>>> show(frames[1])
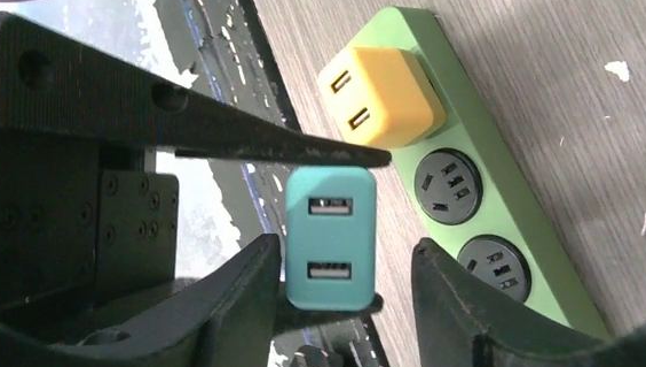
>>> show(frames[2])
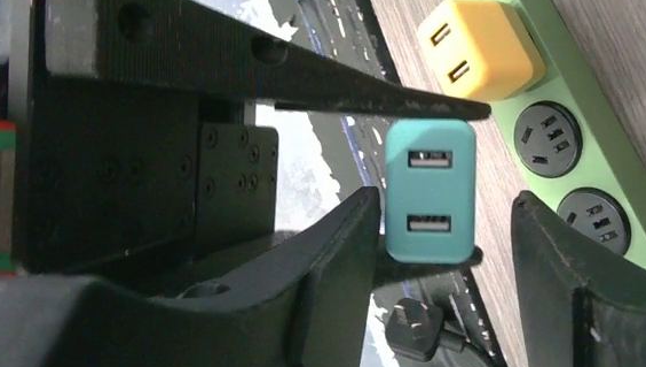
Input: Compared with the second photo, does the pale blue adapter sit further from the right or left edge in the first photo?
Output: right
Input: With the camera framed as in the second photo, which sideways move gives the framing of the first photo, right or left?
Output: right
